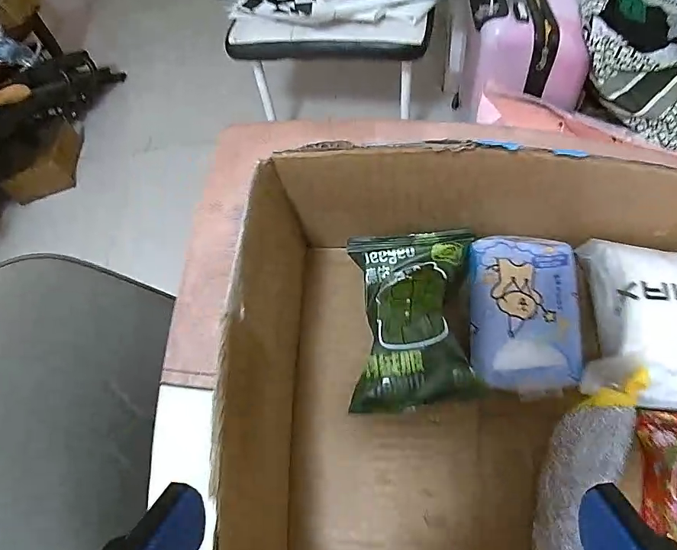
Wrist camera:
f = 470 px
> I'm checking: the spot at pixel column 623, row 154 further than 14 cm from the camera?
yep
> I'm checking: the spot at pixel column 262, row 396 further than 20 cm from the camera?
yep
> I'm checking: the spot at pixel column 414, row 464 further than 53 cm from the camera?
nope
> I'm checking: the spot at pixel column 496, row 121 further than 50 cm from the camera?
yep
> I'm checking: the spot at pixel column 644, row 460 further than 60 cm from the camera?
nope
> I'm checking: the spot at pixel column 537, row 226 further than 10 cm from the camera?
yep
